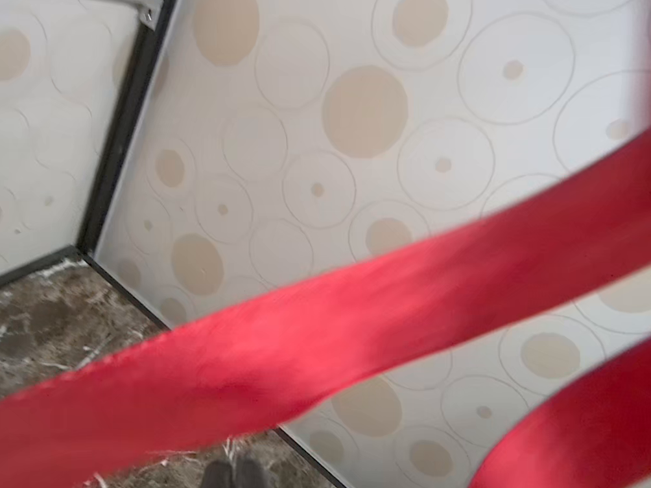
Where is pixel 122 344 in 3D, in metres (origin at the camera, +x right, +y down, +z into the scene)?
(-0.312, 0.145, 0.619)

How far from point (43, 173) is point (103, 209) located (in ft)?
0.485

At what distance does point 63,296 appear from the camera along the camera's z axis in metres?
0.616

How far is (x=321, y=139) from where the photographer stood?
59.0 cm

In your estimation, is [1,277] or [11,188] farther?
[1,277]

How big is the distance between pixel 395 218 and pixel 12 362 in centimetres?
53.0

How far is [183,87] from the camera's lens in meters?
0.623

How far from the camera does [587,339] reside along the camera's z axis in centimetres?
57.9

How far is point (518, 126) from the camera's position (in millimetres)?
531

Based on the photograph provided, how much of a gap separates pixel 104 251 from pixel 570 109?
2.389 ft

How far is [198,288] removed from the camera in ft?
2.374

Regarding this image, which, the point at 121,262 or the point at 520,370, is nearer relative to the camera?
the point at 520,370

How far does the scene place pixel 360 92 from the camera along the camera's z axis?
1.839 ft

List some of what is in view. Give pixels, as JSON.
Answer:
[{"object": "red ribbon", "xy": [289, 361]}]

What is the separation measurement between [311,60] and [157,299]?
47.0 cm

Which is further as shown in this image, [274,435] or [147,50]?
[274,435]

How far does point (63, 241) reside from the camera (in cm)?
70.4

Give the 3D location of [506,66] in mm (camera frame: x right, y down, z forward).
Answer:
(183, -178, 515)
